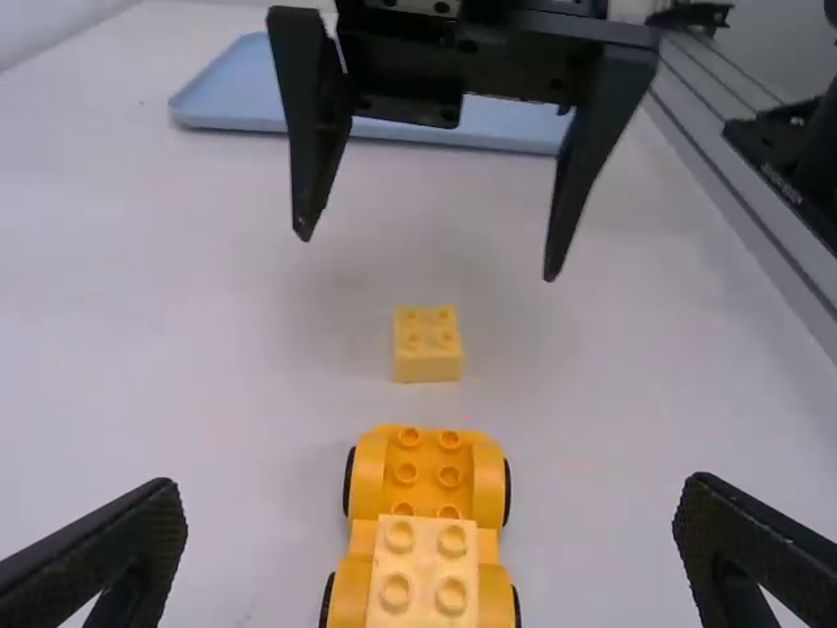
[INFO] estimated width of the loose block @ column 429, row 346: 3.4 cm
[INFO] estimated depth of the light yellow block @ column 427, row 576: 14.9 cm
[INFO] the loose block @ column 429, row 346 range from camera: 24.7 cm
